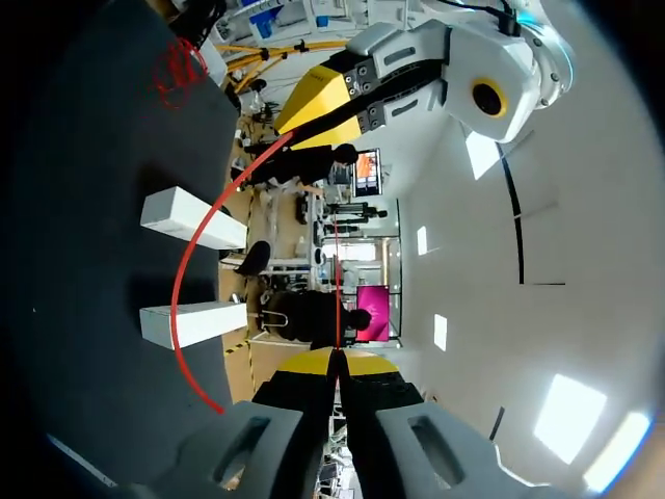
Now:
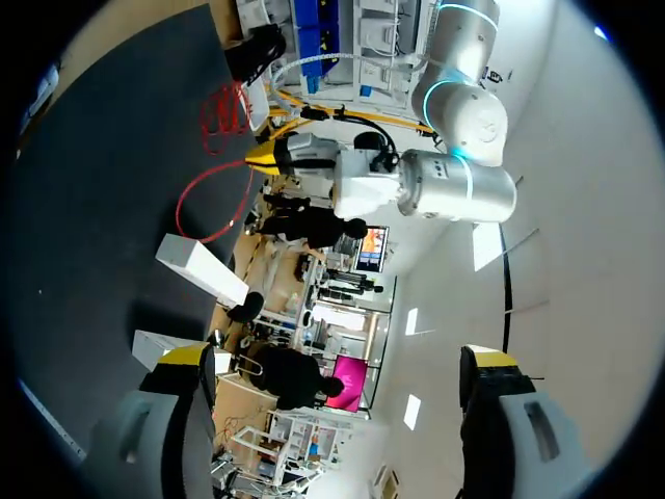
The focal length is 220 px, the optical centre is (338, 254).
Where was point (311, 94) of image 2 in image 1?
[265, 38]
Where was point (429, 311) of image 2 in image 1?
[437, 227]
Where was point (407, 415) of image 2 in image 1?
[437, 336]
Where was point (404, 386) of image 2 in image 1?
[428, 307]
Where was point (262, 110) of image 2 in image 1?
[219, 69]
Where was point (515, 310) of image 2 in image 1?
[524, 214]
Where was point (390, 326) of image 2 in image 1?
[402, 250]
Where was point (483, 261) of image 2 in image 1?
[482, 169]
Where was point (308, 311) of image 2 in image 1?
[317, 248]
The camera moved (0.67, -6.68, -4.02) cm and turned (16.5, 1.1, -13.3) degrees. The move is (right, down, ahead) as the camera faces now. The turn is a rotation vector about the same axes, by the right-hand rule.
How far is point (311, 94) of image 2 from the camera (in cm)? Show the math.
Match in image 1: (265, 38)
Lens distortion: too large to triangulate
Depth by eye ≈ 143.4 cm
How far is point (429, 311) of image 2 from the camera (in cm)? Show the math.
Match in image 1: (437, 227)
Lens distortion: too large to triangulate
Depth by eye ≈ 379.4 cm
